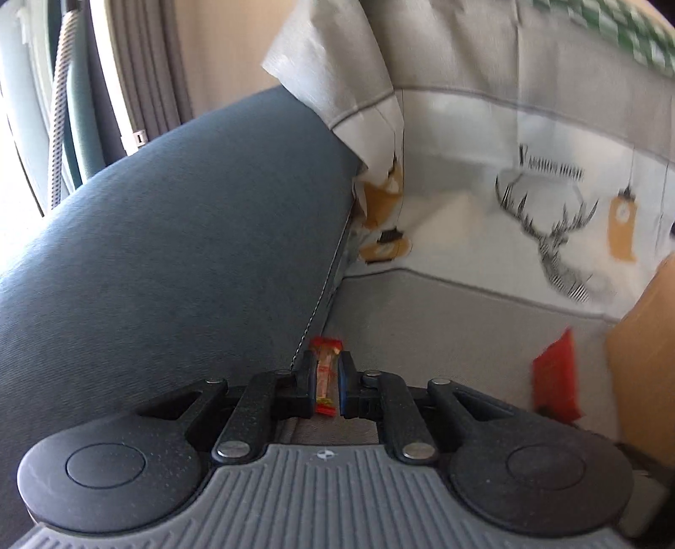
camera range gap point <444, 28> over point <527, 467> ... 9.1in
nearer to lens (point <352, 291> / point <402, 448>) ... point <402, 448>
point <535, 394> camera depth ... 8.1in
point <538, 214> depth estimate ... 14.6in
